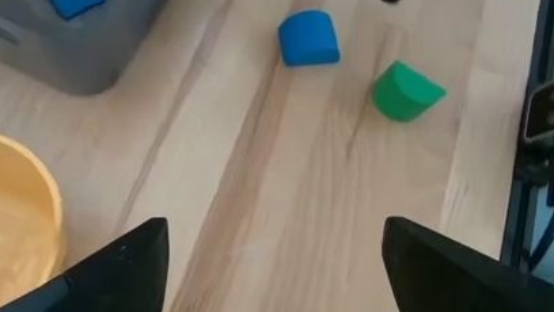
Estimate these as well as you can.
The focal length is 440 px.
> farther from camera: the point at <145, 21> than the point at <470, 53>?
Nope
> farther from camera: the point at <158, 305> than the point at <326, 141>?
Nope
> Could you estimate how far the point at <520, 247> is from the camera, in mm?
297 mm
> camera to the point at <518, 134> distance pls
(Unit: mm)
327 mm
